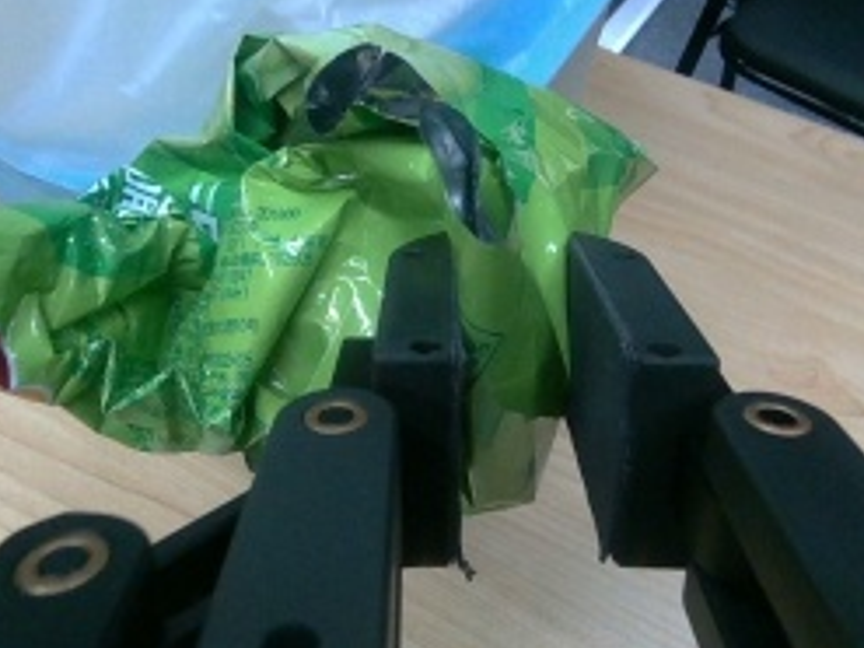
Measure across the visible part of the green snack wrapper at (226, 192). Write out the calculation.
True size: about 6.2 cm
Opposite edges: (133, 446), (284, 35)
Apparent size = sqrt((284 - 133)^2 + (446 - 35)^2) = 438 px
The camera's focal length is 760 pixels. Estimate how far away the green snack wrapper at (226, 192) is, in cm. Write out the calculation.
Distance from the camera = focal length * true size / apparent size = 760 * 6.2 / 438 = 10.8 cm
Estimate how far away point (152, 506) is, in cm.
23.8
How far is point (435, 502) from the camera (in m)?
0.078
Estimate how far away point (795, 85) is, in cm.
80.7
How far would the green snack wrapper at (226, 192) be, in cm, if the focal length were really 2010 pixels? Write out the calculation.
Distance from the camera = focal length * true size / apparent size = 2010 * 6.2 / 438 = 28.5 cm
